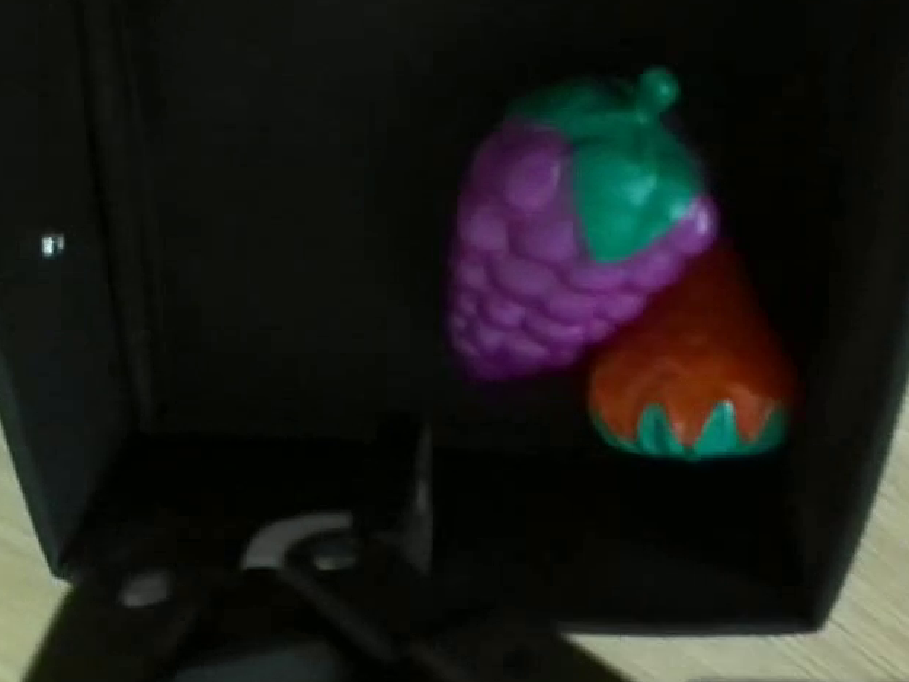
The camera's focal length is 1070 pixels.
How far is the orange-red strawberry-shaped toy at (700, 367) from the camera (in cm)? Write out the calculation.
Actual size ~ 4.4 cm
Edges: (594, 422), (773, 331)
Size in pixels = sqrt((773 - 594)**2 + (422 - 331)**2) = 201 px
Depth = focal length * actual size / size in pixels = 1070 * 4.4 / 201 = 23.4 cm
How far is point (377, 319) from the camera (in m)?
0.26
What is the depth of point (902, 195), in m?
0.18
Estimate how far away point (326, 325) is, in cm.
26.3
